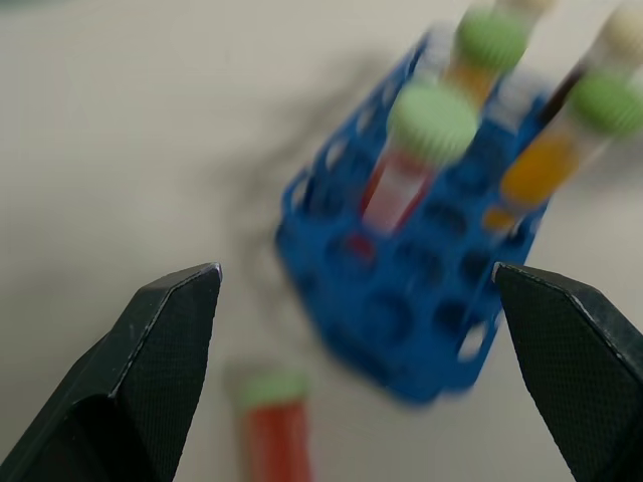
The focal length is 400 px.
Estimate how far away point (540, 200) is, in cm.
23.0
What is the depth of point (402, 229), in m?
0.22
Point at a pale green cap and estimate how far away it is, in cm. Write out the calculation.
Location: (432, 117)
Opposite edges: (394, 101), (472, 140)
Size in the image = sqrt((472 - 394)^2 + (140 - 101)^2) = 87 px
True size: about 3.5 cm
Depth = focal length * true size / size in the image = 400 * 3.5 / 87 = 16.1 cm
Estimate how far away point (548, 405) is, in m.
0.08
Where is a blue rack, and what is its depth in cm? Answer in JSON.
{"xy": [398, 303], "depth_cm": 19.6}
